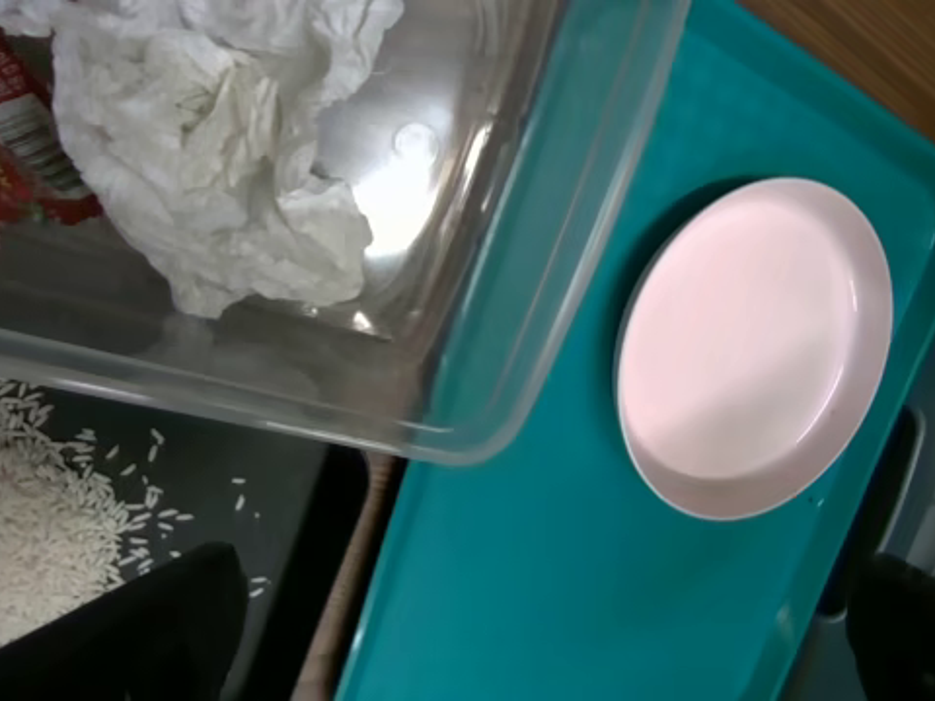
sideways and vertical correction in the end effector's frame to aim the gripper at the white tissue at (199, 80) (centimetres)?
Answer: Left: 9.7 centimetres, up: 6.3 centimetres.
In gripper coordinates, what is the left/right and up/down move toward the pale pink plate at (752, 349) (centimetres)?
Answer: Right: 11.5 centimetres, down: 8.3 centimetres.
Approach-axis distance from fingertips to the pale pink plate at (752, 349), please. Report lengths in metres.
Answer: 0.249 metres.
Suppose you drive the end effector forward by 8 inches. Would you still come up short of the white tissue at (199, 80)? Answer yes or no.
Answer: No.
